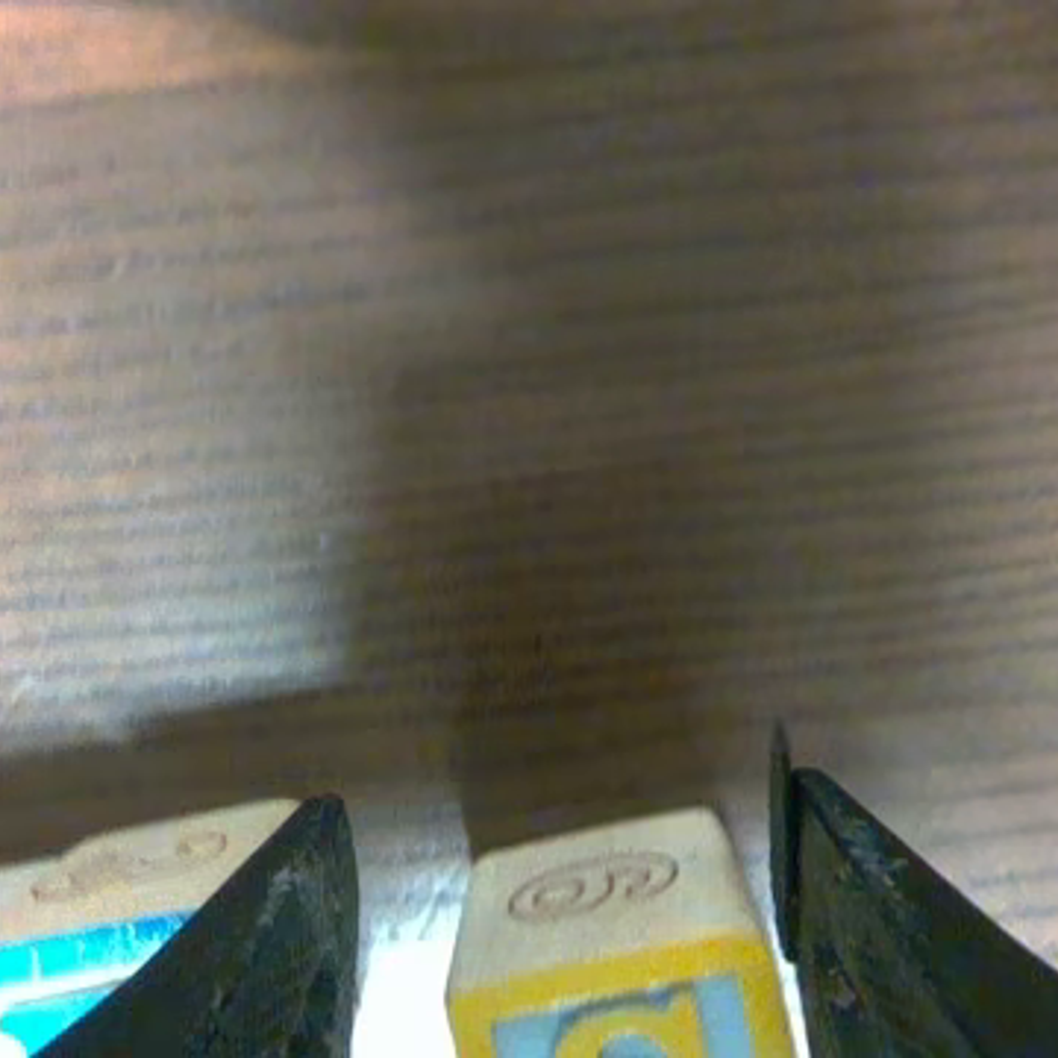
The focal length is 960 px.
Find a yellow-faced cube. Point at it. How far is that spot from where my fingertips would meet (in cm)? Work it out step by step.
Where the fingertips would meet: at (543, 874), depth ≈ 9.5 cm
Yellow-faced cube: at (609, 956), depth ≈ 7.9 cm
Ahead = object depth − fingertip depth = 7.9 − 9.5 = -1.6 cm
Right of the fingertips ≈ 0.6 cm
Down from the fingertips ≈ 0.1 cm
Straight-line distance = √(ahead² + right² + down²) = √((-1.6)² + 0.6² + 0.1²) = 1.7 cm
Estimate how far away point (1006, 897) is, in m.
0.114
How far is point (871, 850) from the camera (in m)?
0.077
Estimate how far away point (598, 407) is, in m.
0.111
